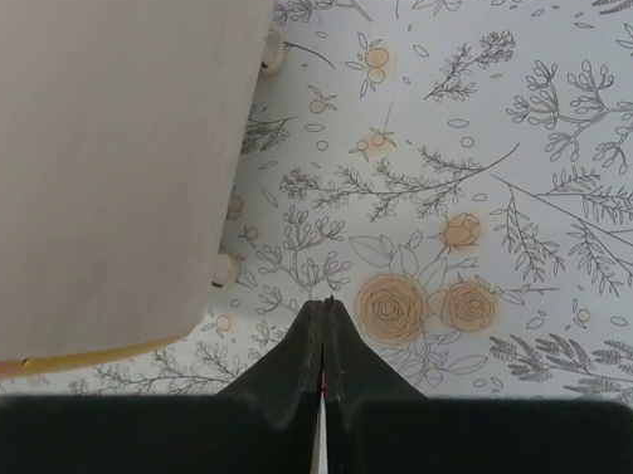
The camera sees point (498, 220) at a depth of 27.9 cm.
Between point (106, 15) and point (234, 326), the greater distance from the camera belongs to point (234, 326).
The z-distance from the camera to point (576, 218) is 26.9 cm.
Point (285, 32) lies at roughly 32.0 cm from the camera.
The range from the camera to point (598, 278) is 26.4 cm.
